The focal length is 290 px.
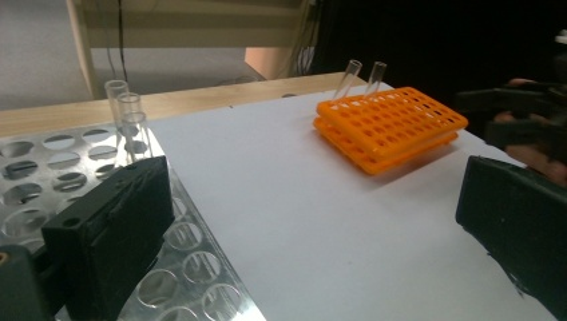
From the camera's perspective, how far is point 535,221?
0.07 m

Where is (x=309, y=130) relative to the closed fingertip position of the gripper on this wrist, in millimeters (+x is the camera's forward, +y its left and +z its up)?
(326, -30, 47)

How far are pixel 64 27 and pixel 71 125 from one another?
2.54m

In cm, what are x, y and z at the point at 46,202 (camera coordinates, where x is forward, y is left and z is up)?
(17.0, 14.0, -2.5)

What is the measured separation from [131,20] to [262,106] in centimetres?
119.0

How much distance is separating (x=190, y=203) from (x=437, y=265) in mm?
249

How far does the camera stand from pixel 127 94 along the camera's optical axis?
21.5cm

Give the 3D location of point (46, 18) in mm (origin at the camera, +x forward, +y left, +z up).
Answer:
(2298, 1891, 1136)

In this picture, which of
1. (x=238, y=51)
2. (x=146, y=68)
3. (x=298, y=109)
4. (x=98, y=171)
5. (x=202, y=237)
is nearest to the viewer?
(x=202, y=237)

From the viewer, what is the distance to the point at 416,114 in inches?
17.59

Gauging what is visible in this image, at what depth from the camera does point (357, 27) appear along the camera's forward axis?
140.2cm

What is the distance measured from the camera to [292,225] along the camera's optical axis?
0.953 feet

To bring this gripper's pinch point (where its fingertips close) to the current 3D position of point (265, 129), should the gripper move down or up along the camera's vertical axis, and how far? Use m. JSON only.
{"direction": "up", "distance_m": 0.047}

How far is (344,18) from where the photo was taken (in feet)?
4.57

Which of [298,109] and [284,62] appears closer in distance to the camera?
[298,109]

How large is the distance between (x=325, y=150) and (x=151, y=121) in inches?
9.21

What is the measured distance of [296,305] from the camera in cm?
22.8

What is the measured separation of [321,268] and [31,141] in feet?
0.81

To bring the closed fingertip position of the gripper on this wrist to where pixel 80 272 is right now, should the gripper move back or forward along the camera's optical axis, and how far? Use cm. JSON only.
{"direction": "back", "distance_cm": 5.5}

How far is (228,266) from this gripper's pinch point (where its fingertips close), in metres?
0.09

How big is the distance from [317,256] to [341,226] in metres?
0.05

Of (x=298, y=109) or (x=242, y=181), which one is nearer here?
(x=242, y=181)

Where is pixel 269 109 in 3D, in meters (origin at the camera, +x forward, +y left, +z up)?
(0.464, 0.022, 0.082)

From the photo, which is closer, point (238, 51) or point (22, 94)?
point (22, 94)

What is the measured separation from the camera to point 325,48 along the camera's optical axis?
1491mm

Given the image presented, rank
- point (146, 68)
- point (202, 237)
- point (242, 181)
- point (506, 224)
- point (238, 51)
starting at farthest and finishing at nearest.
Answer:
point (238, 51) > point (146, 68) > point (242, 181) > point (202, 237) > point (506, 224)

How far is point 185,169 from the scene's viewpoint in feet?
1.05
